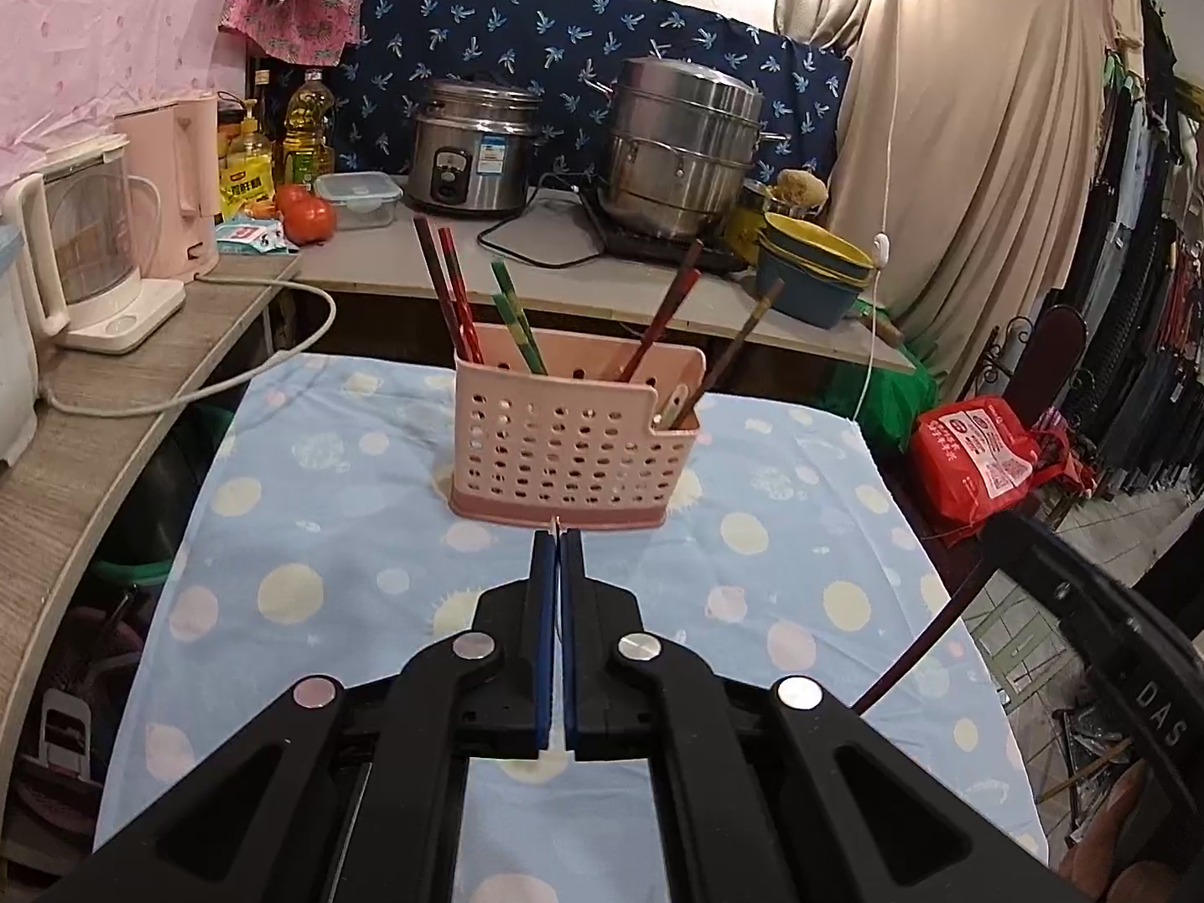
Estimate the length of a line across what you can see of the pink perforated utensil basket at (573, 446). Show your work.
True span ≈ 17.8 cm
Opposite edges: (455, 419), (692, 445)
Span in pixels = sqrt((692 - 455)^2 + (445 - 419)^2) = 238 px
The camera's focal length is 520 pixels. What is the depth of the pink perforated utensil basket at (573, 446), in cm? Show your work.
Distance = focal length * true span / span in pixels = 520 * 17.8 / 238 = 38.9 cm
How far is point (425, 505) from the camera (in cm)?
41.5
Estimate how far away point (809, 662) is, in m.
0.33
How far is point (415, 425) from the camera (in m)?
0.49
